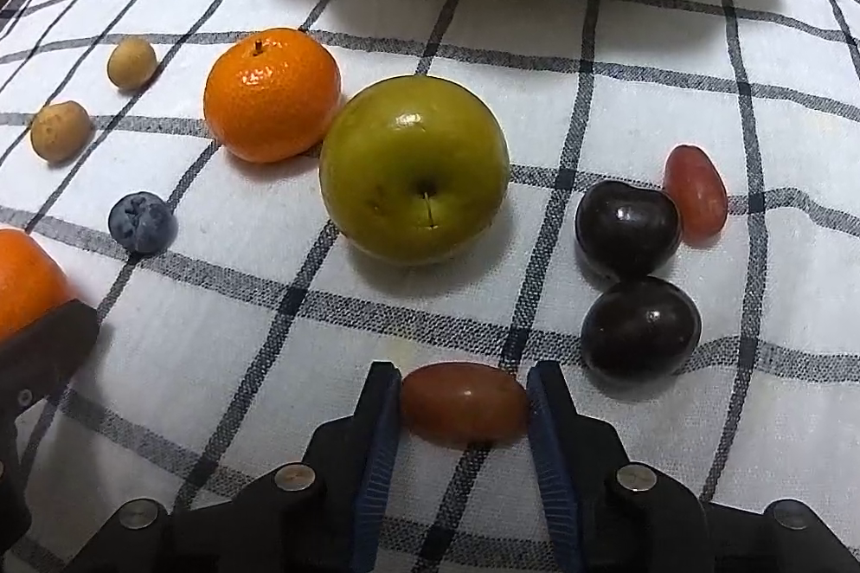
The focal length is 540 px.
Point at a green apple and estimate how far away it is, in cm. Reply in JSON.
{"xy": [415, 159], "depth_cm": 11.8}
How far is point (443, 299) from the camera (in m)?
0.141
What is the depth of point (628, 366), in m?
0.115
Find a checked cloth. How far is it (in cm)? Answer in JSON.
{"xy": [853, 378], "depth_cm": 11.7}
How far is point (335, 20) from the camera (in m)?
0.209
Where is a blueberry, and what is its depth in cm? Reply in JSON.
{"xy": [142, 222], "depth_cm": 14.5}
